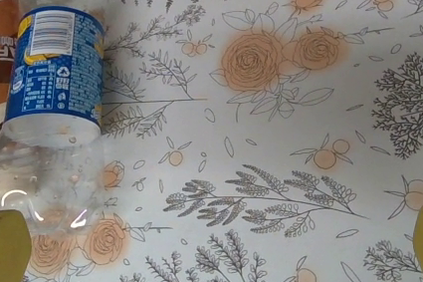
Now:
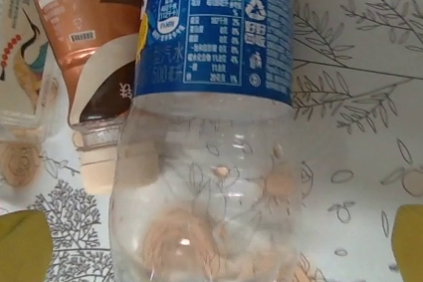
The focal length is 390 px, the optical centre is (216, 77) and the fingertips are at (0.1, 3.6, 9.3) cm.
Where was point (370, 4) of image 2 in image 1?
[153, 64]
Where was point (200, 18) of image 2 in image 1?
[32, 79]
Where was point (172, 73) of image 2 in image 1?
[17, 108]
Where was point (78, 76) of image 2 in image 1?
out of view
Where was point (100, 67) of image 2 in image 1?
out of view
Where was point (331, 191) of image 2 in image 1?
[134, 174]
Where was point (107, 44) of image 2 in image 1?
out of view
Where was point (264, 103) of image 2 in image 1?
[67, 117]
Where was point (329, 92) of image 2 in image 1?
[133, 117]
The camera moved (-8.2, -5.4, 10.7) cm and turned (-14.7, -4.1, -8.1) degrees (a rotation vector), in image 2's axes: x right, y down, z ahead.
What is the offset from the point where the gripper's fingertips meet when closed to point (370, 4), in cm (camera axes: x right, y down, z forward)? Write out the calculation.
Match in image 1: (153, 64)
Lens distortion: small
With the camera's turn undone = (153, 64) rotated by (14.7, 4.1, 8.1) degrees = (189, -46)
Parallax in x = 189 − 370 = -181 px
Pixels from centre = 189 − 216 = -27 px
Depth = (focal length × move right − pixels from centre × move ahead) ÷ parallax = (390 × (-8.2) − (-27) × 10.7) ÷ (-181) = (-3198 − (-288.9)) ÷ (-181) = -2909.1 ÷ (-181) = 16.1 cm
Right of the camera = (x − centre x) × depth ÷ focal length = (370 − 216) × 16.1 ÷ 390 = 6.4 cm
Down from the camera = (y − centre y) × depth ÷ focal length = (4 − 77) × 16.1 ÷ 390 = -3.0 cm
Offset = (right, down, depth) − fingertips = (6.4, -3.0, 16.1) − (0.1, 3.6, 9.3) = (6.3, -6.6, 6.8) cm
Is that point where the fingertips would close? no
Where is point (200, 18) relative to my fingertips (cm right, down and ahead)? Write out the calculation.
Match in image 1: (32, 79)
Lens distortion: small
With the camera's turn undone = (32, 79) rotated by (14.7, 4.1, 8.1) degrees = (67, -46)
Parallax in x = 67 − 200 = -133 px
Pixels from centre = 67 − 216 = -149 px
Depth = (focal length × move right − pixels from centre × move ahead) ÷ parallax = (390 × (-8.2) − (-149) × 10.7) ÷ (-133) = (-3198 − (-1594.3)) ÷ (-133) = -1603.7 ÷ (-133) = 12.1 cm
Right of the camera = (x − centre x) × depth ÷ focal length = (200 − 216) × 12.1 ÷ 390 = -0.5 cm
Down from the camera = (y − centre y) × depth ÷ focal length = (18 − 77) × 12.1 ÷ 390 = -1.8 cm
Offset = (right, down, depth) − fingertips = (-0.5, -1.8, 12.1) − (0.1, 3.6, 9.3) = (-0.6, -5.4, 2.8) cm
Is that point where the fingertips would close? no
